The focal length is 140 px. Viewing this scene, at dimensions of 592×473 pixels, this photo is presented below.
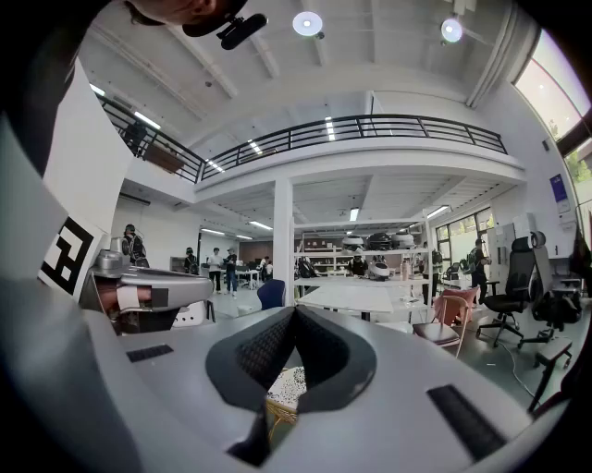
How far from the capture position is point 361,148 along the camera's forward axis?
1.649m

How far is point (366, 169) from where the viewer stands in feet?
5.680

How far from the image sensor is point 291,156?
1961 mm

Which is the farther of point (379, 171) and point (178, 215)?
point (178, 215)

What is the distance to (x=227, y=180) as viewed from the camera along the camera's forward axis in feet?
7.916

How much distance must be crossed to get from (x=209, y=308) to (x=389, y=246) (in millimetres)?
2176

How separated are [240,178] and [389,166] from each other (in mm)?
2387

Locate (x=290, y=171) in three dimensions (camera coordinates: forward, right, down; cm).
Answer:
(202.2, -9.6, -98.8)

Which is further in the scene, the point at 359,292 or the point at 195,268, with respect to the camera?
the point at 195,268

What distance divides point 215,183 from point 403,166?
3235 millimetres

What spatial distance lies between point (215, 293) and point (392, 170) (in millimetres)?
5363

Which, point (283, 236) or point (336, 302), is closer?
point (336, 302)

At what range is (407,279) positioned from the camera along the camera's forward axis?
57.39 inches

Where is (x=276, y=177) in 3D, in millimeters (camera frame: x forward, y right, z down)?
(2088, -331, -913)

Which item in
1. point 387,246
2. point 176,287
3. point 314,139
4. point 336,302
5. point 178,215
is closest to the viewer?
point 176,287

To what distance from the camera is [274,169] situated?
2.115 metres

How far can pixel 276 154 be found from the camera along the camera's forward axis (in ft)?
6.743

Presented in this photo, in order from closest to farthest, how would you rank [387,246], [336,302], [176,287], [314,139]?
[176,287]
[336,302]
[387,246]
[314,139]

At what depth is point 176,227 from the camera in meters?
3.060

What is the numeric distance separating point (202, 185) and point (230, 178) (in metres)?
0.815

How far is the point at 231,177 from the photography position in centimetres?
232.9

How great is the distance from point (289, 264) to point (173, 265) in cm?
328.7

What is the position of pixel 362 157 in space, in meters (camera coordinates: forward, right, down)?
(1.697, 0.906, -1.094)
